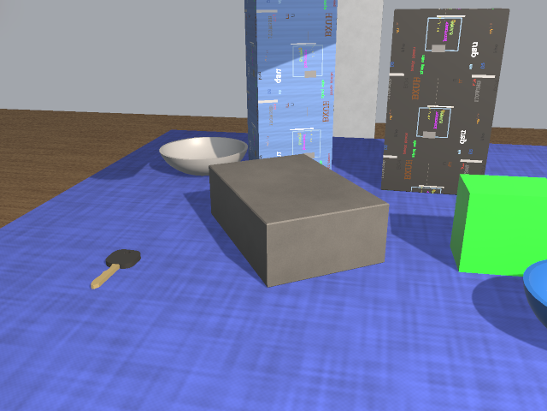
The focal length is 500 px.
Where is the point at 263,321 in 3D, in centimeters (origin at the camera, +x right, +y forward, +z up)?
(-0.6, 29.7, -6.8)

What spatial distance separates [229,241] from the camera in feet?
1.306

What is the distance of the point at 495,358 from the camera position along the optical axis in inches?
10.41

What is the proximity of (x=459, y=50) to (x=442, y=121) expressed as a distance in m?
0.063

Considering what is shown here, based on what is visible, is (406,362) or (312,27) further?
(312,27)

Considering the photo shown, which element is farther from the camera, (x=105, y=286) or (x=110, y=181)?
(x=110, y=181)

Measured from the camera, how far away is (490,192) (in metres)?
0.330

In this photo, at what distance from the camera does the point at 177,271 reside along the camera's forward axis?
354 millimetres

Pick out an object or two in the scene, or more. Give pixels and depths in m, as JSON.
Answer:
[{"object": "box", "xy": [297, 217], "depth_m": 0.323}, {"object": "key", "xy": [116, 264], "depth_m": 0.357}, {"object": "block", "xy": [499, 223], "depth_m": 0.332}, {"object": "bowl", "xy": [202, 151], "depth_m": 0.600}]

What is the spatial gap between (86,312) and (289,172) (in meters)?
0.187

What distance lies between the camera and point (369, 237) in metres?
0.349

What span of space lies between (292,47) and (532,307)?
305 mm

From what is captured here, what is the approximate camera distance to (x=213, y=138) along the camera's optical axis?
604 mm

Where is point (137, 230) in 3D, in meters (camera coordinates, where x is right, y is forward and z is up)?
(-0.113, 0.418, -0.021)

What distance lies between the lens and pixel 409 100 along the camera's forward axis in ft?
1.532

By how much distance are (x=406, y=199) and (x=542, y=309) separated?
0.742 feet

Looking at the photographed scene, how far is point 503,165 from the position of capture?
1.892 ft

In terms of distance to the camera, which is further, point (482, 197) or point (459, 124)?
point (459, 124)
